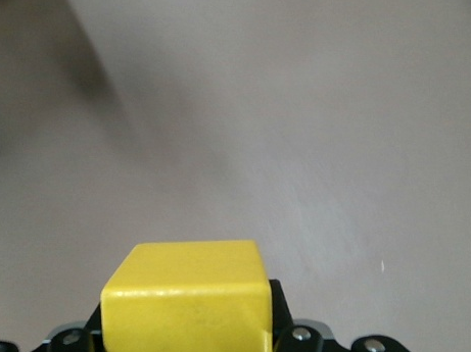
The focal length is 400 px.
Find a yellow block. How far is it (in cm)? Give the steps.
Location: (186, 306)
Edges: (102, 319), (271, 319)
Apparent size = 271 − 102 = 169 px
Physical size ≈ 5.2 cm
Depth = focal length × physical size ÷ apparent size = 400 × 5.2 ÷ 169 = 12.3 cm
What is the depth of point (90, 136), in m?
0.399
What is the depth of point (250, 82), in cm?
39.5
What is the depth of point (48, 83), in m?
0.397
